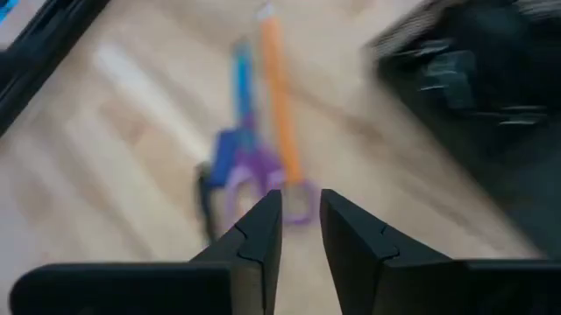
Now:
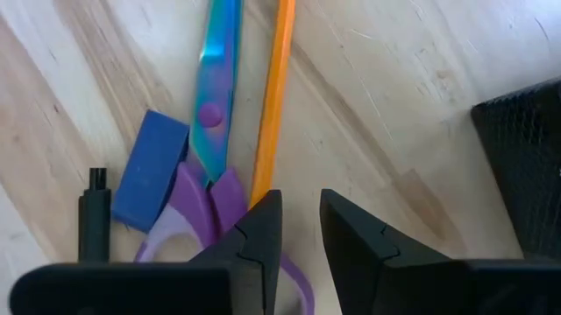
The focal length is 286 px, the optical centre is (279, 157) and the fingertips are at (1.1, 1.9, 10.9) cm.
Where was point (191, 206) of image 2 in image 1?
[246, 160]
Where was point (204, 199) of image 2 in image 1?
[252, 149]
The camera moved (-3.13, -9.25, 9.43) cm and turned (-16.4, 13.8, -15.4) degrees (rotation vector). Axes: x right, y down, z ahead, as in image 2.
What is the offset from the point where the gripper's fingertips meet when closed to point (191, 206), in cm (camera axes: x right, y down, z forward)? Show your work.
Same point in image 1: (246, 160)
Lens distortion: small
Corrected for the turn = (246, 160) rotated by (16.4, -13.8, 15.4) degrees = (182, 54)
Parallax in y = 54 - 206 = -152 px
Pixels from centre = 54 - 157 = -103 px
Depth = (focal length * move down - pixels from centre * move ahead) / parallax = (286 * (-9.25) - (-103) * 9.43) / (-152) = (-2645.5 - (-971.29)) / (-152) = -1674.21 / (-152) = 11.0 cm
Right of the camera = (x - centre x) * depth / focal length = (191 - 279) * 11.0 / 286 = -3.4 cm
Down from the camera = (y - centre y) * depth / focal length = (206 - 157) * 11.0 / 286 = 1.9 cm
From the fingertips = (right, down, depth) - fingertips = (-3.4, 1.9, 11.0) - (1.1, 1.9, 10.9) = (-4.5, 0.0, 0.1) cm
Would closing now pinch that exact spot? maybe
